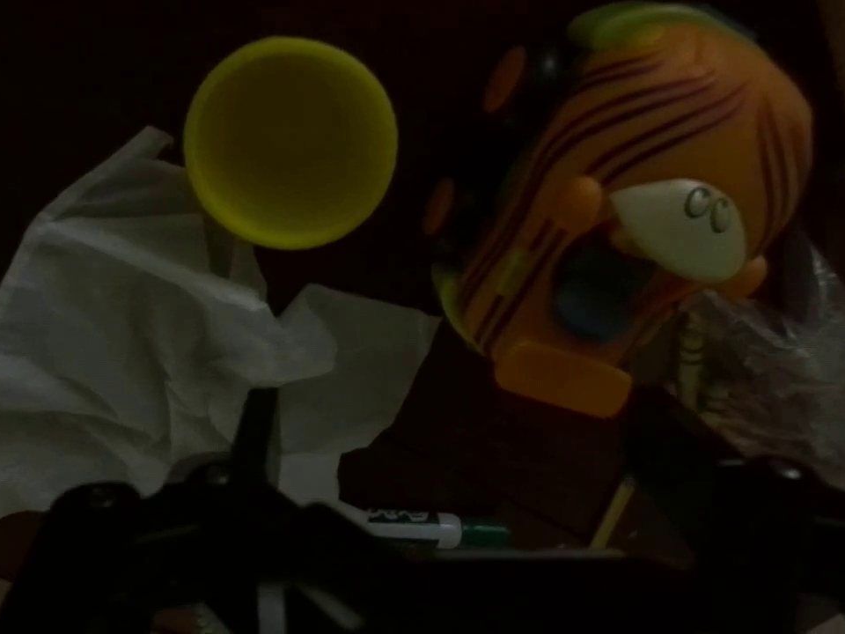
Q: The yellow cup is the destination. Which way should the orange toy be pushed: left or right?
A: Left
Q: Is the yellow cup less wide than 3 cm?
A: No
